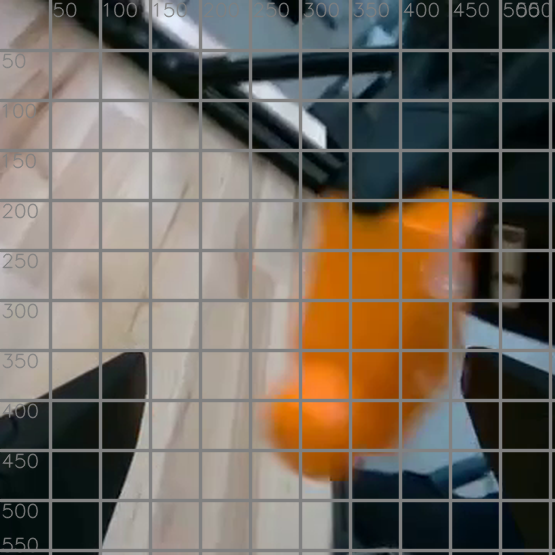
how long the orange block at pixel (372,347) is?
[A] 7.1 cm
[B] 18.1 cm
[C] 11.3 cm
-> [A] 7.1 cm
